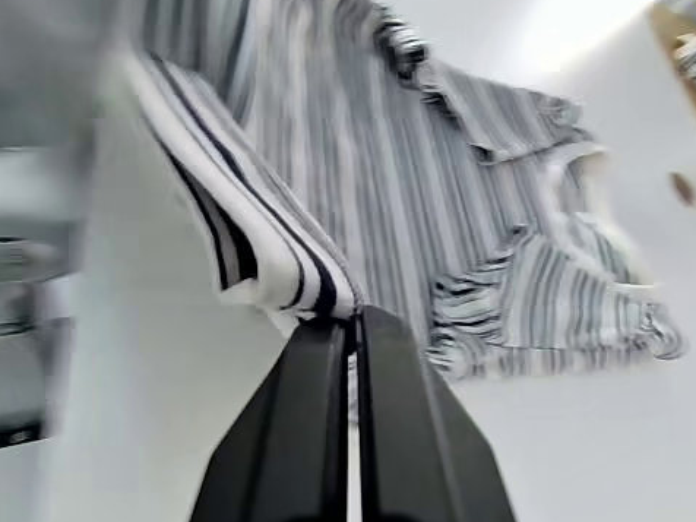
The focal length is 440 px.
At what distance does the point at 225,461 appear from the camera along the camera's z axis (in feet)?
0.204

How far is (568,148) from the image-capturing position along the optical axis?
14.85 inches

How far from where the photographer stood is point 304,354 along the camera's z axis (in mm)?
78

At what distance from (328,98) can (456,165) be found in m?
0.100

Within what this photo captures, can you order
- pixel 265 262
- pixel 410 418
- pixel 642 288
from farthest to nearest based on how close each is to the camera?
1. pixel 642 288
2. pixel 265 262
3. pixel 410 418

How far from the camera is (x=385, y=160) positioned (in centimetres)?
28.5

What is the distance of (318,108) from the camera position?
0.278 m

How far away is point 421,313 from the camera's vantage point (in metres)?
0.232

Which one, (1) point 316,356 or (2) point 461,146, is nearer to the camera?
(1) point 316,356

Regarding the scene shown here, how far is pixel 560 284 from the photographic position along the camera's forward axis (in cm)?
28.1

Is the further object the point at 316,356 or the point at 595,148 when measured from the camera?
the point at 595,148

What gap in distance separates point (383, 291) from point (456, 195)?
0.105 m

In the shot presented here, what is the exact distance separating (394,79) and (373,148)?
0.072 m

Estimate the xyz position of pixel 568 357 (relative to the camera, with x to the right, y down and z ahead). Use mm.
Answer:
(134, 59, 262)

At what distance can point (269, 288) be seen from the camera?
3.48 inches

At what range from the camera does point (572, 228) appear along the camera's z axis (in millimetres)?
324

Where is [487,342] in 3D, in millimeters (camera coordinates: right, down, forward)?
(77, 46, 242)

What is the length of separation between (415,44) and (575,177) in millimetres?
169

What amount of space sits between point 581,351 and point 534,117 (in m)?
0.211

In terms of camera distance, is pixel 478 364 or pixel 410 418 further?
pixel 478 364

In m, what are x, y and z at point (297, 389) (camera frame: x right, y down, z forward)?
(-0.008, 0.020, 0.070)

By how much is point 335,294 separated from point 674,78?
716 millimetres

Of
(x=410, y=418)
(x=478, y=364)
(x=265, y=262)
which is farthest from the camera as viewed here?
(x=478, y=364)
